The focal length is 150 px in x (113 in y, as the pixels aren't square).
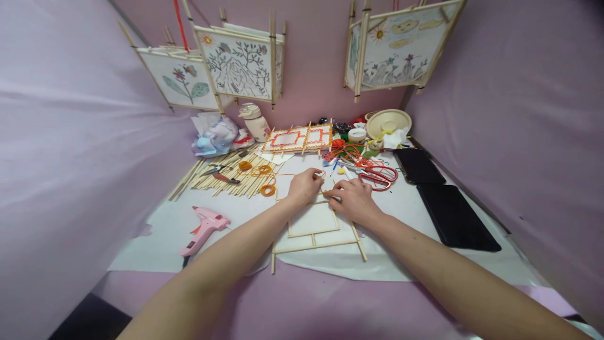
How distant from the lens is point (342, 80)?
1.660 ft

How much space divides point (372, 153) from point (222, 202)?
0.478m

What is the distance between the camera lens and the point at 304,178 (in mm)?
337

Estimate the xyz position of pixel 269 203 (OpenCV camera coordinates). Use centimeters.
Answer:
(-9.3, 11.3, 38.7)

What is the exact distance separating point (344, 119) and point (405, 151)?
0.896 ft

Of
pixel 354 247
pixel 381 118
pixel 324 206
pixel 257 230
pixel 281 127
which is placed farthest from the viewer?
pixel 281 127

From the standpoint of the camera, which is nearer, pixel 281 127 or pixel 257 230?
pixel 257 230

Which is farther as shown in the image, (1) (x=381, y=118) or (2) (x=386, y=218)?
(1) (x=381, y=118)

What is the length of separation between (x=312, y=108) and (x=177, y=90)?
1.346 feet

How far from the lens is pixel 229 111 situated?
582 mm

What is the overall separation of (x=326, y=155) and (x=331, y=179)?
112 millimetres

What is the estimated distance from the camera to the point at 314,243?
29.2 centimetres

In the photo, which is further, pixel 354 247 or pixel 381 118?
pixel 381 118

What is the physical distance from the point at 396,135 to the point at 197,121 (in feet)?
2.068

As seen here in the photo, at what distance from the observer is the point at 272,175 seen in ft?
1.516

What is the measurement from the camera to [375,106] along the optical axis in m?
0.563

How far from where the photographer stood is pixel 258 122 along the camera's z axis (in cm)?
56.4

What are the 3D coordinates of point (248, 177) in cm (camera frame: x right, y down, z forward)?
(-17.7, 3.4, 46.8)

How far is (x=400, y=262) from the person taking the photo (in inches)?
9.70

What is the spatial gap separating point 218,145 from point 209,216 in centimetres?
32.4

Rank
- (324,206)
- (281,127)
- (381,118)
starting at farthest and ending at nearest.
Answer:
(281,127) → (381,118) → (324,206)

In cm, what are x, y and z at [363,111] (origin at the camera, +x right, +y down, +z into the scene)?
(22.2, -29.4, 57.5)

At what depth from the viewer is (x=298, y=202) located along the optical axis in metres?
0.309
